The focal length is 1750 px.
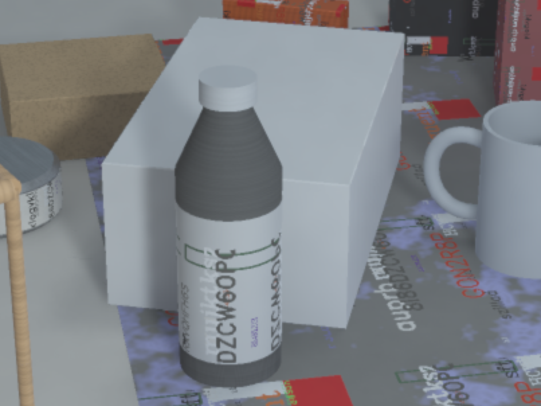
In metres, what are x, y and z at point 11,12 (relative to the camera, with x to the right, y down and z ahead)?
(-0.213, -0.156, 1.454)

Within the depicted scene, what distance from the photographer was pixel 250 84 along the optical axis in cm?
89.1

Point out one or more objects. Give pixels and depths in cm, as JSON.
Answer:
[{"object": "box", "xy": [75, 90], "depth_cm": 119.2}, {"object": "mug", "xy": [526, 186], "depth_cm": 103.2}]

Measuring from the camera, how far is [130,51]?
1.255 meters

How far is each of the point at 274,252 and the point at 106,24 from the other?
21.57 inches

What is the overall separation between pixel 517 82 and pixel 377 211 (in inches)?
7.95

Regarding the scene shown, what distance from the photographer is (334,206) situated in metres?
0.971

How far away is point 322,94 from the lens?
3.525ft

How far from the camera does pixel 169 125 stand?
3.389ft

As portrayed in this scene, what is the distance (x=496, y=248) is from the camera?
41.78 inches

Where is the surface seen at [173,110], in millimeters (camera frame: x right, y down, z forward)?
(-58, -55, 1052)

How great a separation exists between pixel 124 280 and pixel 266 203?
0.145 metres

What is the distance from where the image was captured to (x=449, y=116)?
4.173ft

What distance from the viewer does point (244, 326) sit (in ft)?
3.067
